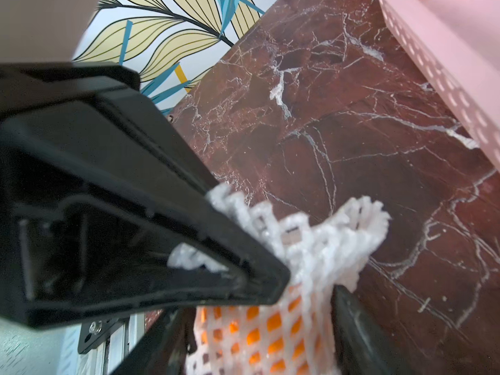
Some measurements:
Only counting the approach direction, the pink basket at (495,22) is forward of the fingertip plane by 14.2 cm.
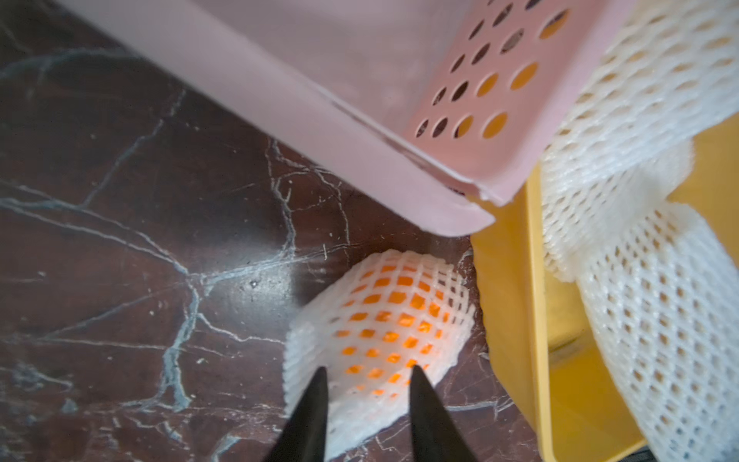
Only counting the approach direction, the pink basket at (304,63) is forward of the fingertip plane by 7.5 cm.
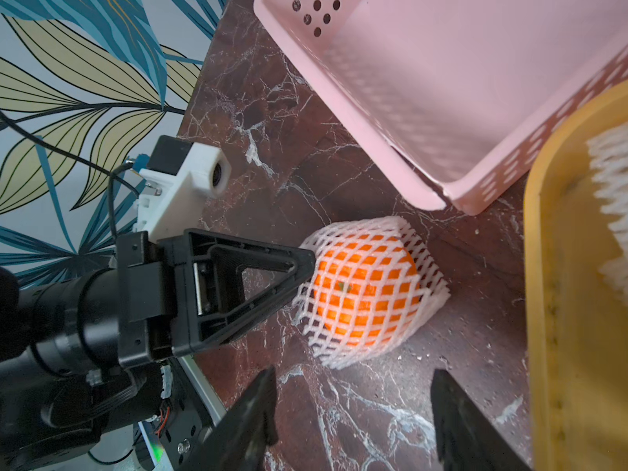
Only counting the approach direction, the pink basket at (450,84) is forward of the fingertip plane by 17.6 cm.
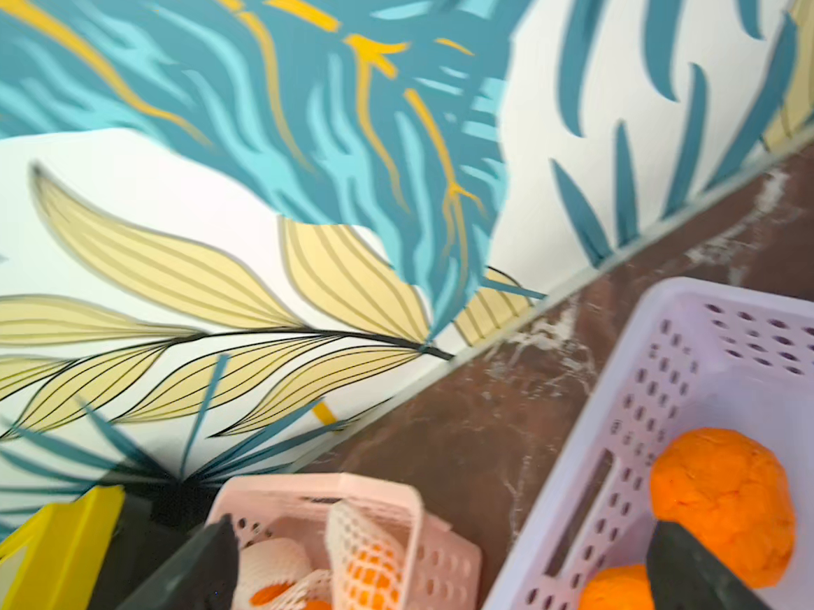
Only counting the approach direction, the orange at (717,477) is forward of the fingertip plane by 9.3 cm.
